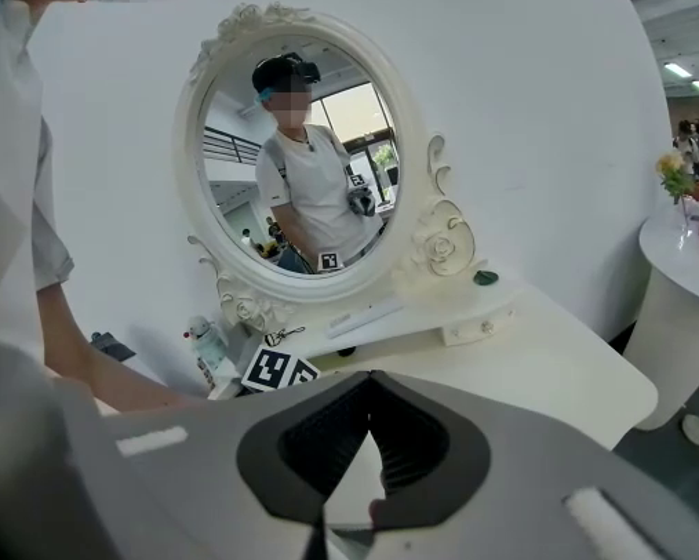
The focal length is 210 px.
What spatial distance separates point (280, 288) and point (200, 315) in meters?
0.310

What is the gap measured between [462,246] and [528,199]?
21.2 centimetres

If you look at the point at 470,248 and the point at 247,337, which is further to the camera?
the point at 247,337

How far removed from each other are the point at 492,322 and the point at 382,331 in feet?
0.742

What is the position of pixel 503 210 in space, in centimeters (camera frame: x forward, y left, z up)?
(38.5, -35.0, 15.9)

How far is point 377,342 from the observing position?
0.518 meters

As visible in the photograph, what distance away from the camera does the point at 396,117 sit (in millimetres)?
328

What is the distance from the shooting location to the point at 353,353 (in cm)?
51.7

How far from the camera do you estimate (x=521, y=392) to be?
0.825 feet

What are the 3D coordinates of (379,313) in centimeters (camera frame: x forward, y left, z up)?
(44.8, -6.6, -7.4)

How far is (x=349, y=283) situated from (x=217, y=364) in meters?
0.457

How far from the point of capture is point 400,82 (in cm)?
29.3

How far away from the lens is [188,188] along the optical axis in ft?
1.336

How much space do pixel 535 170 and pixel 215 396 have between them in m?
1.053

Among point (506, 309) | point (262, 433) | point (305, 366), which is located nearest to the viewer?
point (262, 433)

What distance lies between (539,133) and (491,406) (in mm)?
597

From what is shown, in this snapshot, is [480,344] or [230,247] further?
[230,247]

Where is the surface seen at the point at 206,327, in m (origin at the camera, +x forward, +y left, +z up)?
(0.522, 0.398, -0.133)

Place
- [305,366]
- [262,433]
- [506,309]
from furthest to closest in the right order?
[506,309], [305,366], [262,433]

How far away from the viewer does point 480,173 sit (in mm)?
358

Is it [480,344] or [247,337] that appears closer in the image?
[480,344]

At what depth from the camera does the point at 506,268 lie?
437mm

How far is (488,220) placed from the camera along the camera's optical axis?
15.61 inches
